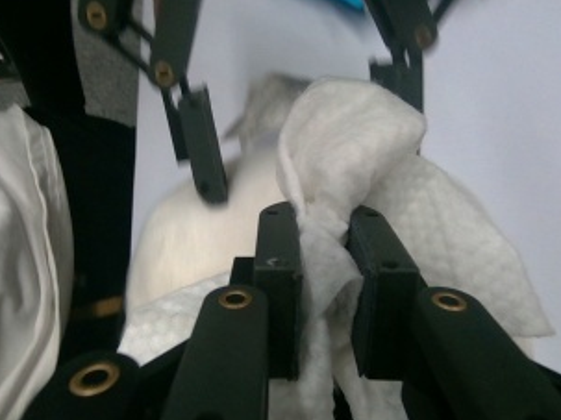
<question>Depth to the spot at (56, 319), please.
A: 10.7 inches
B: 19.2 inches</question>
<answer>A</answer>
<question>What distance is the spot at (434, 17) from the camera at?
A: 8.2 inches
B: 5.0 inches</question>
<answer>B</answer>
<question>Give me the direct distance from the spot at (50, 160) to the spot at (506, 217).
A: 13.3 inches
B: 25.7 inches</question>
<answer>A</answer>
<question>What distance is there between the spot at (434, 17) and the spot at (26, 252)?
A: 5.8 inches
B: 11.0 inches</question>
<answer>B</answer>
